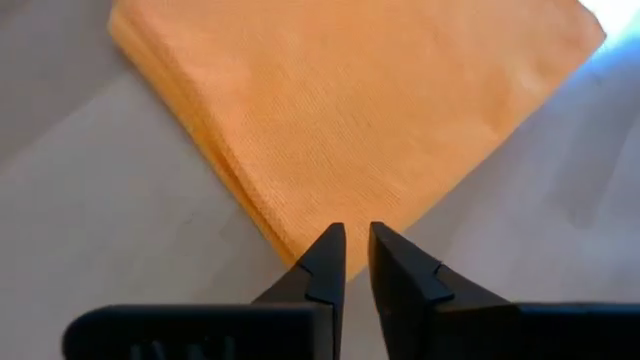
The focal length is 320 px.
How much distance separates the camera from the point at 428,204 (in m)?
0.183

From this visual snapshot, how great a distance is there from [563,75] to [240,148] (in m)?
0.247

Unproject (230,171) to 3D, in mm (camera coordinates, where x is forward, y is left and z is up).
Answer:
(155, 44, 6)

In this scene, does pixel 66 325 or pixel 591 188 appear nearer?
pixel 66 325

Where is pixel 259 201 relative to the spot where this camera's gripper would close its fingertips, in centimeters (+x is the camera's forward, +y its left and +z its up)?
(4.5, 4.0, 1.1)

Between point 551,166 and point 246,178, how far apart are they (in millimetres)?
221

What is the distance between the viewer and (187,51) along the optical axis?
0.506 ft

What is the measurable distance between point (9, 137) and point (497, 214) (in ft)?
0.848

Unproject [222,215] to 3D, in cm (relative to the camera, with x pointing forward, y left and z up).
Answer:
(15.4, 4.8, -1.5)

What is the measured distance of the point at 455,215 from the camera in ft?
0.657

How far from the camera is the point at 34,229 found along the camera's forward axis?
0.128 m

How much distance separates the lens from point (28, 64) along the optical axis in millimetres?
135

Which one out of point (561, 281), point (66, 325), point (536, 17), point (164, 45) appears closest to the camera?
point (66, 325)

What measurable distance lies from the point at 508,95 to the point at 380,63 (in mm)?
102

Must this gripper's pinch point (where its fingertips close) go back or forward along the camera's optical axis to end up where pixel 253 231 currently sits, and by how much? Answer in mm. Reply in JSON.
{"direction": "forward", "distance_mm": 48}

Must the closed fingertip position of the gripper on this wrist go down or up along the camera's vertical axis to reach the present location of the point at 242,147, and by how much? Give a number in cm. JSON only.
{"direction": "up", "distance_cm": 3.7}

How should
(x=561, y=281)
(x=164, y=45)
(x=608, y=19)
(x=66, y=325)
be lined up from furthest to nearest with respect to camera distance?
1. (x=608, y=19)
2. (x=561, y=281)
3. (x=164, y=45)
4. (x=66, y=325)

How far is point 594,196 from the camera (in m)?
0.248

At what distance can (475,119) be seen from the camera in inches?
8.31

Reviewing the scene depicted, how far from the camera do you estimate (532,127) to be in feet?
0.771

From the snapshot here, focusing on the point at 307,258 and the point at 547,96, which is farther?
the point at 547,96

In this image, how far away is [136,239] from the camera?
14.0cm

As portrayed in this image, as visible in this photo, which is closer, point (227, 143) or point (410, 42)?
point (227, 143)

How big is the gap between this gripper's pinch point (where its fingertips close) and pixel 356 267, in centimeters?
6.1

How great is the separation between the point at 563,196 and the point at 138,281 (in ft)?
0.909

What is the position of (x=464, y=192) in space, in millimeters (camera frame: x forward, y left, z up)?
(205, -90, -6)

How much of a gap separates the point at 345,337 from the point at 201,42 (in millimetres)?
165
